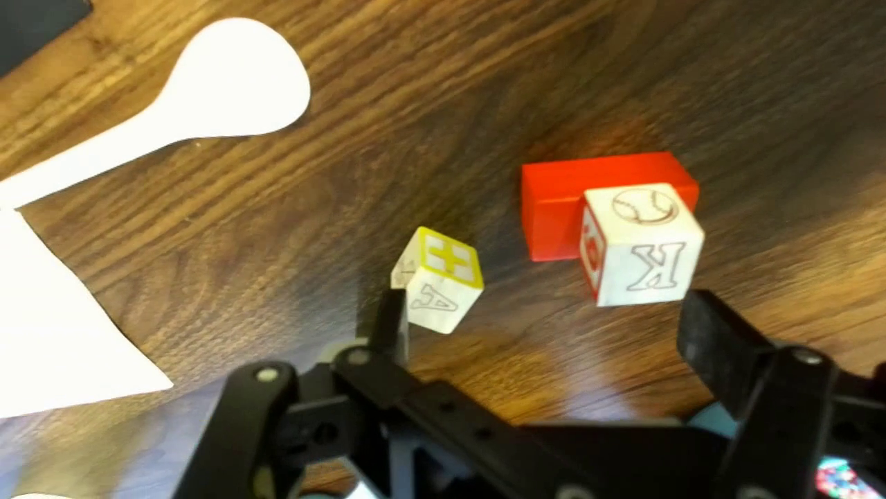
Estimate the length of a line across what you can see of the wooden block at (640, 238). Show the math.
Actual size: about 4.1 cm
Edges: (636, 185), (647, 303)
Size in the image = sqrt((647 - 636)^2 + (303 - 185)^2) = 119 px
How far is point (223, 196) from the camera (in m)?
0.209
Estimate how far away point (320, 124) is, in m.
0.191
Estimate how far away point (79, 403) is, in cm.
29.1
